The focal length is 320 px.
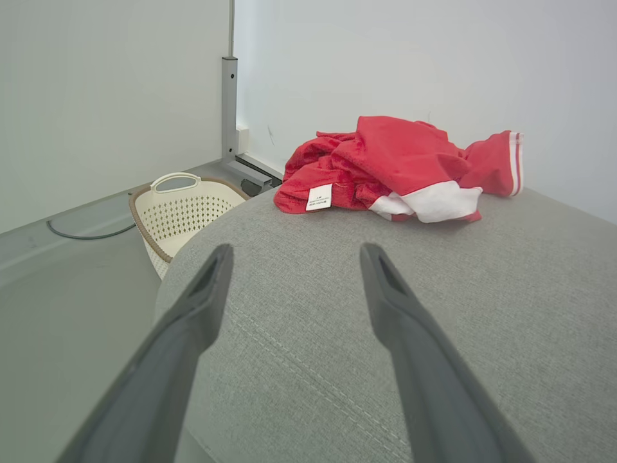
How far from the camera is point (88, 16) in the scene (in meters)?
0.580

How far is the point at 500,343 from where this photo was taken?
0.761 feet

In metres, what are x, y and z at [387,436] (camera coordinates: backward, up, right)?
(-0.189, -0.127, 0.049)

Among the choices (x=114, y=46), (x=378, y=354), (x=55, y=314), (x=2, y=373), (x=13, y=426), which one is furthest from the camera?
(x=114, y=46)

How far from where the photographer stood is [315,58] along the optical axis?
83.7 cm

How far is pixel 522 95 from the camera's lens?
24.23 inches

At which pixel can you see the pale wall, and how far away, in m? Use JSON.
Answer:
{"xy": [524, 78], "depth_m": 0.604}

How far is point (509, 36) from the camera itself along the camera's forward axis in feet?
1.962

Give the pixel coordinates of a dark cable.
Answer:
(86, 238)

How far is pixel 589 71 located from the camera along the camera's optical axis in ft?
1.801

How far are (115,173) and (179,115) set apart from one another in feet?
0.758

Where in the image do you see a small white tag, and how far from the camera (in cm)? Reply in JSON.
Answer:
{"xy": [318, 197], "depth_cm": 32.5}

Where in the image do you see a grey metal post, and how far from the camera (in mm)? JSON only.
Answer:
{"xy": [229, 110], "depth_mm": 959}

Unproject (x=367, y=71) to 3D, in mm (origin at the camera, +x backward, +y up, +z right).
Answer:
(-769, 383, 142)

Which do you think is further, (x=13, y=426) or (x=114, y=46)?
(x=114, y=46)

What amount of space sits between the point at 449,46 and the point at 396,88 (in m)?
0.131

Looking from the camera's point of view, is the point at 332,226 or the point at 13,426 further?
the point at 13,426

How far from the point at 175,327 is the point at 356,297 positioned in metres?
0.199

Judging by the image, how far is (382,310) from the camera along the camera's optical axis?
0.085m

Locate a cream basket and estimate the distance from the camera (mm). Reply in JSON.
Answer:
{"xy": [183, 213], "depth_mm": 795}

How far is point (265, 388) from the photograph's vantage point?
0.216 m

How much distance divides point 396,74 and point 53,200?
835 millimetres

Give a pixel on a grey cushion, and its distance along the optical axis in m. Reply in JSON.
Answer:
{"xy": [524, 308], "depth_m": 0.258}
